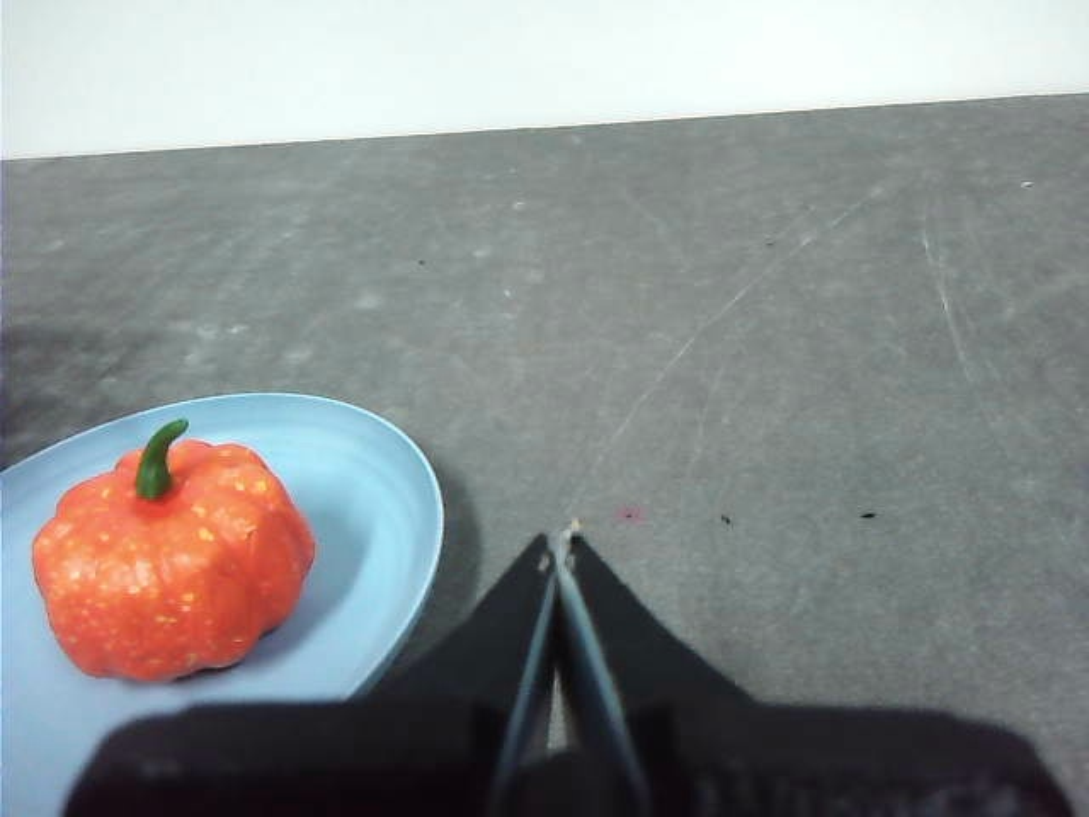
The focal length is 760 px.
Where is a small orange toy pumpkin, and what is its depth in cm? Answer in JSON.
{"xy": [172, 557], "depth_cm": 22.3}
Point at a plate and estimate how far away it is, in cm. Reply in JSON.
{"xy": [361, 480], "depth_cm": 31.6}
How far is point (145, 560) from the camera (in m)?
0.222
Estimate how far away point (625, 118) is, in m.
0.711
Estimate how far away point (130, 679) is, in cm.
25.0
